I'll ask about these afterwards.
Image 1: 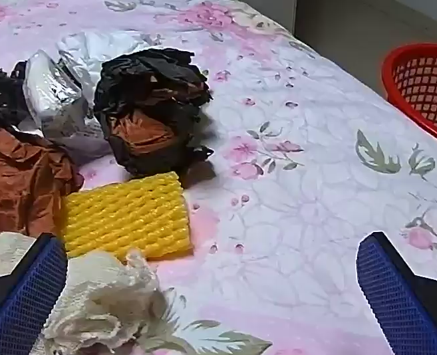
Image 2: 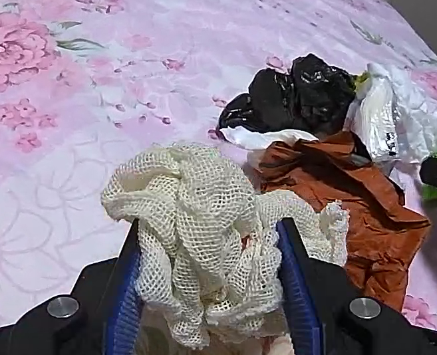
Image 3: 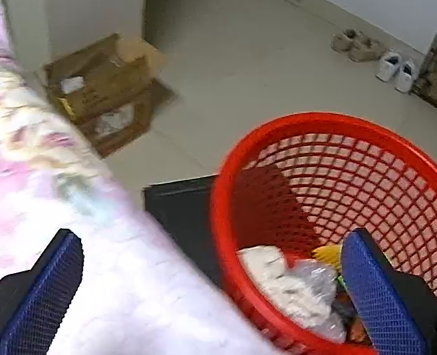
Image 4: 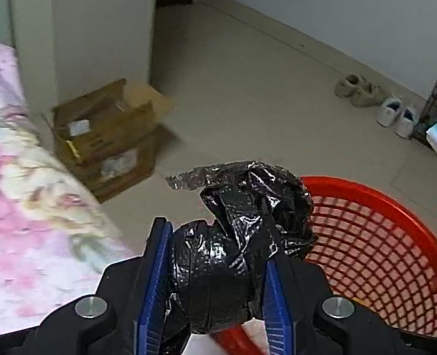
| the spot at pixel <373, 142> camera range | 157.3 cm |
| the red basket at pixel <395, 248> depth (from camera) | 36.2 cm |
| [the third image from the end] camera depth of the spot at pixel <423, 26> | 103.3 cm |
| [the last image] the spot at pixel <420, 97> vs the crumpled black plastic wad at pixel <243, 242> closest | the crumpled black plastic wad at pixel <243, 242> |
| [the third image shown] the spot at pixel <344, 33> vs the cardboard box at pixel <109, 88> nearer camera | the cardboard box at pixel <109, 88> |
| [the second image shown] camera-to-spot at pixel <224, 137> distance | 24.2 cm |
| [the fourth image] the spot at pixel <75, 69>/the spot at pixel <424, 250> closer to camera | the spot at pixel <424, 250> |
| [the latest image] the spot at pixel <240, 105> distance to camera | 161.1 cm |
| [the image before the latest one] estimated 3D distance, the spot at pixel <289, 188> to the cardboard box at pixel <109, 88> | 74.6 cm |
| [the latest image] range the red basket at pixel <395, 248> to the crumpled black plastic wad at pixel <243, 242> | 30.0 cm |
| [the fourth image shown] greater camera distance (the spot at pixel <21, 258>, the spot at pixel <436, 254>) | the spot at pixel <436, 254> |
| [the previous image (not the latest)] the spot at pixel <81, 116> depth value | 97.8 cm |
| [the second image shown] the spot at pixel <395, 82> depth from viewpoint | 26.2 cm |
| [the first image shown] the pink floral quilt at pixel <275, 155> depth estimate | 26.1 cm |
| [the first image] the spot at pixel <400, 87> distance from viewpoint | 44.1 cm |
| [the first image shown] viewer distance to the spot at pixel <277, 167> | 25.5 cm |
